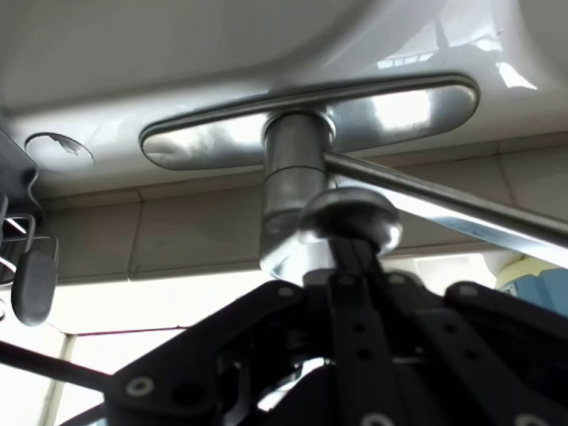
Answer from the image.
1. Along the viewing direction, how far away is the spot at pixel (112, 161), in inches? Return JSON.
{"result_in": 14.1}
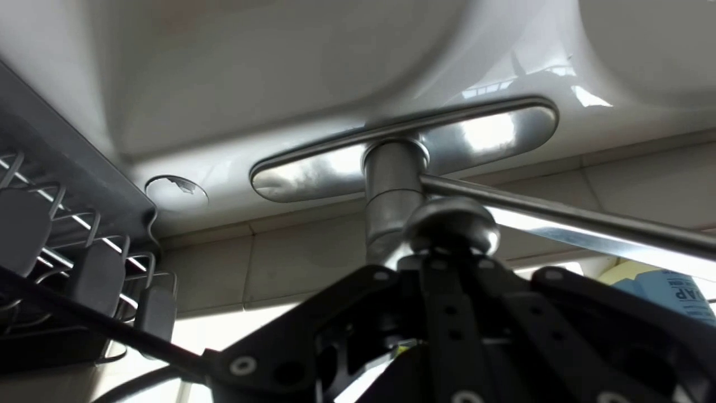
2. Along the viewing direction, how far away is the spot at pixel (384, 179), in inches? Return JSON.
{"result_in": 11.5}
